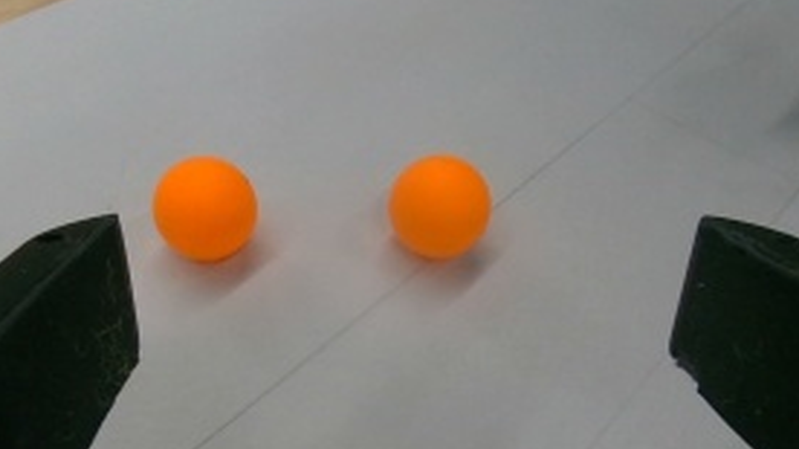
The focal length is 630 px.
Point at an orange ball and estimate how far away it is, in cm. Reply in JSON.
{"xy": [204, 204], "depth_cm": 23.1}
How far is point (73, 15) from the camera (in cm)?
37.5
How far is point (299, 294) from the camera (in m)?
0.246
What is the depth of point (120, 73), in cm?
33.8
